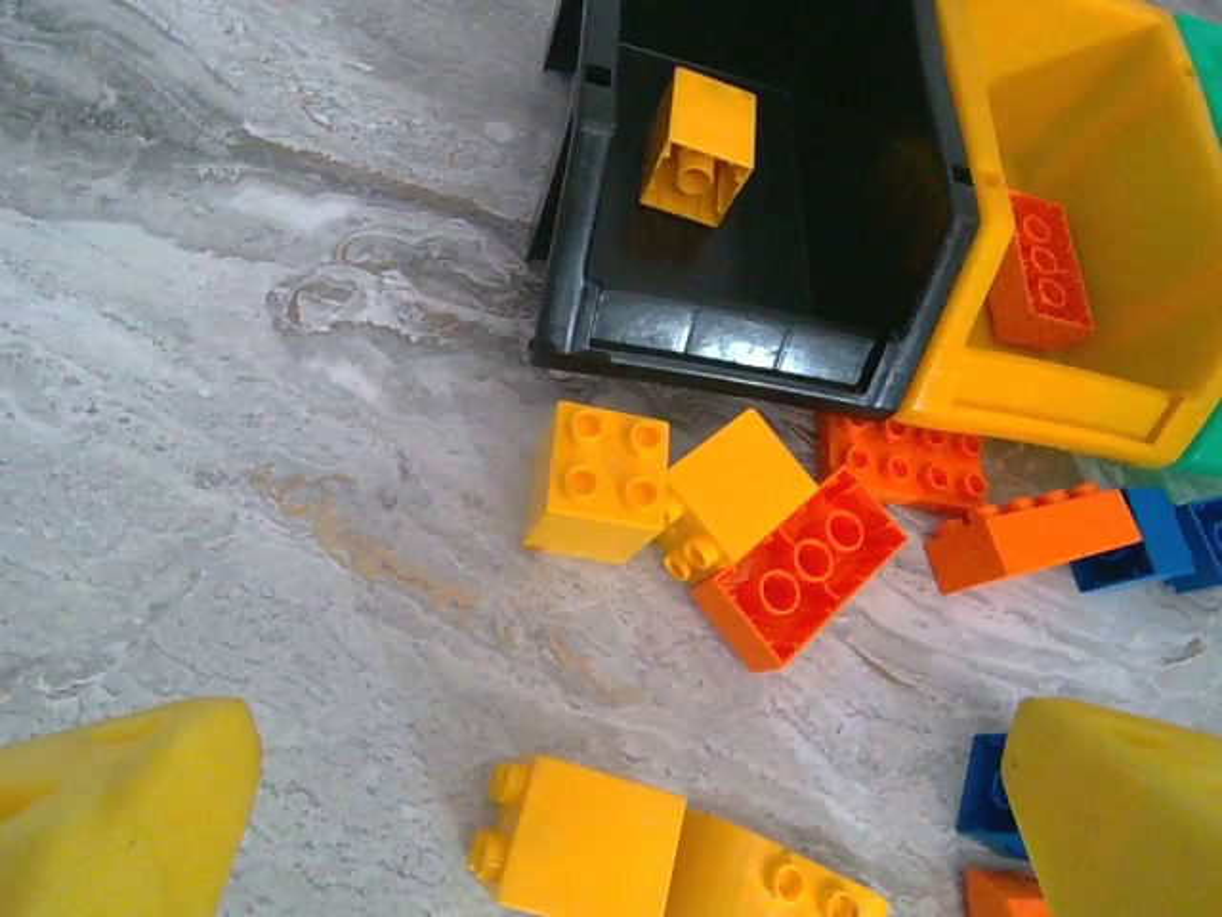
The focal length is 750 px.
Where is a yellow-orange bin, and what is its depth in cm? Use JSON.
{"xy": [1083, 115], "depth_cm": 32.2}
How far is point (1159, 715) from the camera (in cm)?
26.8
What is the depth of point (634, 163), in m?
0.286
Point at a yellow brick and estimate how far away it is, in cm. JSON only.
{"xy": [583, 841], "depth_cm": 16.9}
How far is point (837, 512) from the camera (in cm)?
23.3
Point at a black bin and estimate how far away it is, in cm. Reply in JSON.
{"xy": [854, 237], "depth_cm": 26.4}
